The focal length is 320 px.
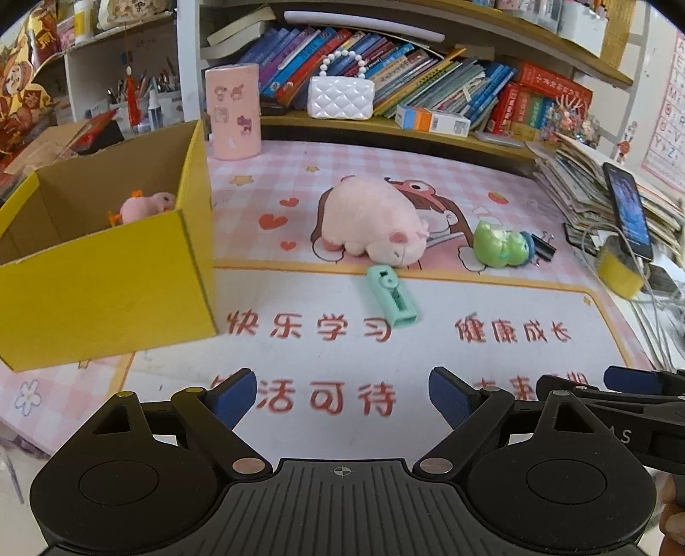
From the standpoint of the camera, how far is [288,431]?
19.8 centimetres

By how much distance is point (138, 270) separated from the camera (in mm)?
170

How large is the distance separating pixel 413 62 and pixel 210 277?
1.906 feet

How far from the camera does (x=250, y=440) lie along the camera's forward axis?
0.190 meters

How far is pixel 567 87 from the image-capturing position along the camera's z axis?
490mm

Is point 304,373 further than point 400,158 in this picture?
No

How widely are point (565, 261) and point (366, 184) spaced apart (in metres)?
0.303

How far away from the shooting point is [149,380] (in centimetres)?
20.7

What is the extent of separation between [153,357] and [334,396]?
5.82 inches

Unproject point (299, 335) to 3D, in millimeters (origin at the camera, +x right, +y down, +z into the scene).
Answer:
(-36, 33, 253)

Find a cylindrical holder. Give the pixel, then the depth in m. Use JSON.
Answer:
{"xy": [233, 111], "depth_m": 0.420}

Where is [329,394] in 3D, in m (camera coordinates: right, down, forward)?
(-0.011, 0.071, 0.220)

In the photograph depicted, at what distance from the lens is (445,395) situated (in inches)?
4.71

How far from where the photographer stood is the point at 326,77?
49.2 centimetres

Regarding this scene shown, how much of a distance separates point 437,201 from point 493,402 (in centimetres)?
39.6

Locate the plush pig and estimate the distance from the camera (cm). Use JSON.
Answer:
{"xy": [375, 220], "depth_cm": 28.0}

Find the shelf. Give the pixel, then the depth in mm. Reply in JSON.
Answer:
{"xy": [385, 128], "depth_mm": 551}

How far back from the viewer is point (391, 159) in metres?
0.523

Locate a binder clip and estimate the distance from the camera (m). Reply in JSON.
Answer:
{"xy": [543, 248], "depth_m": 0.357}

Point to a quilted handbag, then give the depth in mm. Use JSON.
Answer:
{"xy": [341, 96], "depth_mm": 516}

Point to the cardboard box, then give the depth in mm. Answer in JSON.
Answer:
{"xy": [107, 274], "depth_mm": 162}

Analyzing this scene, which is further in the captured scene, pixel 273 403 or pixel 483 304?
pixel 483 304

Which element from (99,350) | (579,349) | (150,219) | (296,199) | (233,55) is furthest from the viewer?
(233,55)
